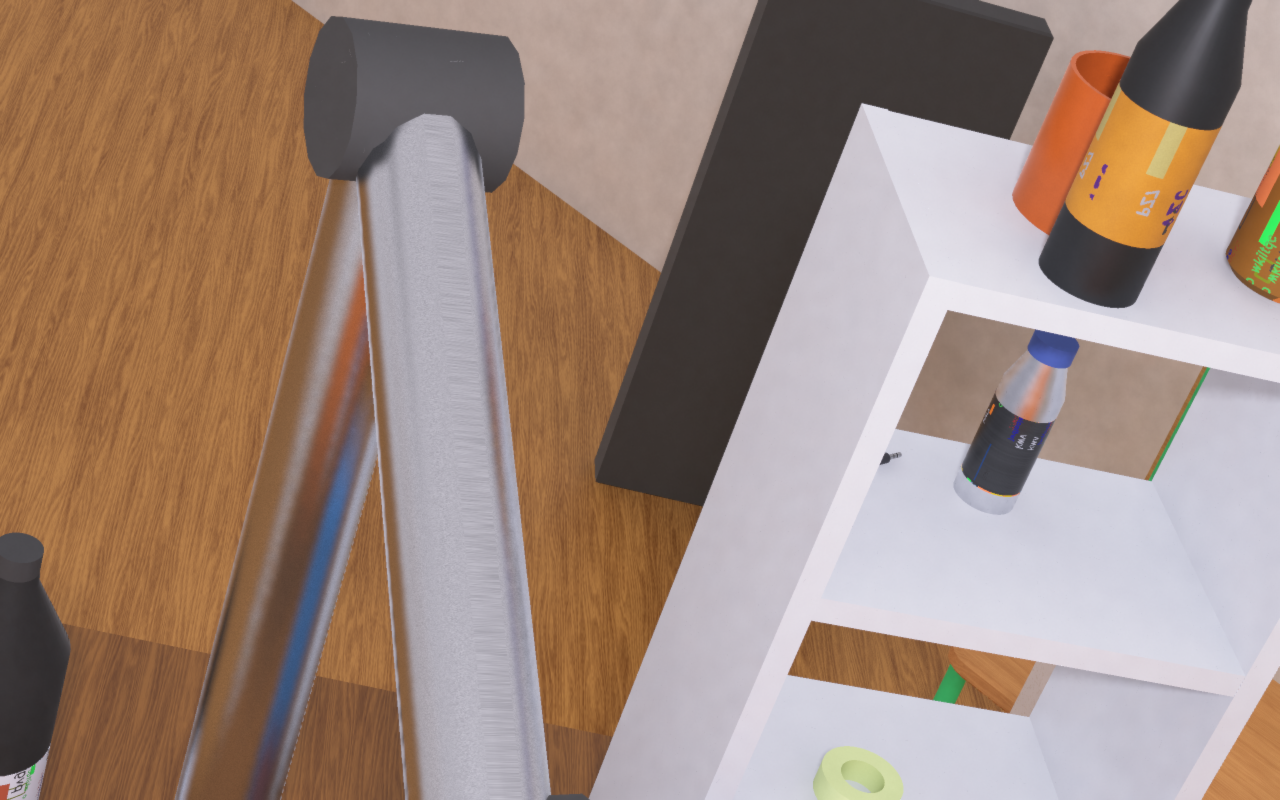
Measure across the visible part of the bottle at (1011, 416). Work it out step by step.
Actual span: about 4.2 cm
Edges: (988, 406), (1048, 434)
Apparent span = sqrt((1048 - 988)^2 + (434 - 406)^2) = 66 px
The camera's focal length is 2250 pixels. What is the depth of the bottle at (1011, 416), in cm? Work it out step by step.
Distance = focal length * actual span / apparent span = 2250 * 4.2 / 66 = 143.2 cm
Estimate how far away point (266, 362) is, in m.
3.845
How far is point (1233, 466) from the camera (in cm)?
148.0
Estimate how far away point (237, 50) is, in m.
4.788
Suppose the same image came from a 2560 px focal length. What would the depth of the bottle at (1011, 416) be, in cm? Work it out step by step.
Distance = focal length * actual span / apparent span = 2560 * 4.2 / 66 = 162.9 cm
